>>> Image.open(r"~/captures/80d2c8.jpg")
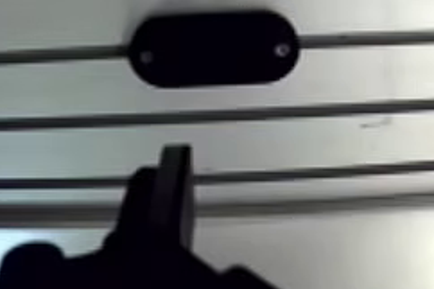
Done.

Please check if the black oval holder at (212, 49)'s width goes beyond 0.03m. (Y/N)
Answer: Y
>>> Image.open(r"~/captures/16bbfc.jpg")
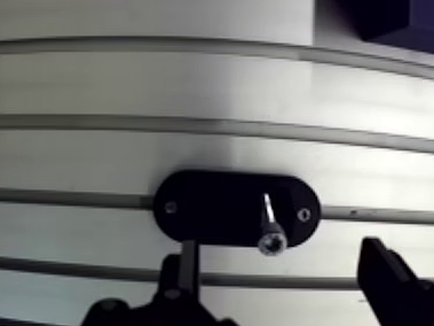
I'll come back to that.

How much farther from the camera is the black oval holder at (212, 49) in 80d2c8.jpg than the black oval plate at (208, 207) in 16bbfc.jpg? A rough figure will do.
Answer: 0.15m
